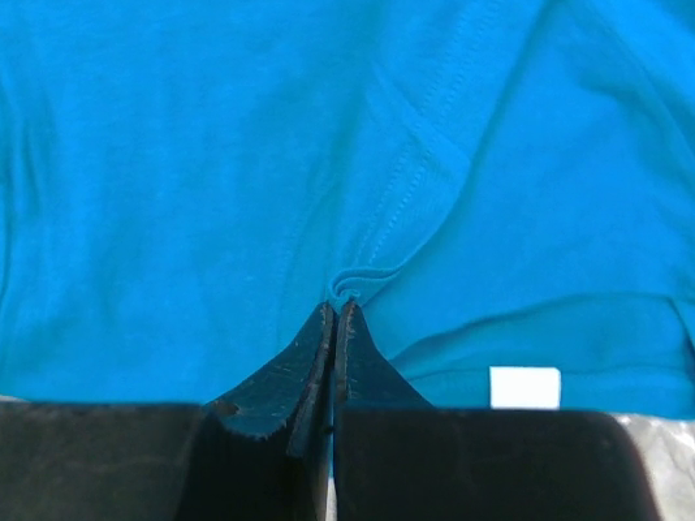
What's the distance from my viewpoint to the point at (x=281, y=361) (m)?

0.10 m

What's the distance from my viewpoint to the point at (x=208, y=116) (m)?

0.19 m

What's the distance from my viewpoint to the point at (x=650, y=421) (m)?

0.22 m

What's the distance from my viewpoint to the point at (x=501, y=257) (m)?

0.20 m

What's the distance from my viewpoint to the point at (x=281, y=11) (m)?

0.19 m

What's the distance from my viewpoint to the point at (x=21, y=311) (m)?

0.20 m

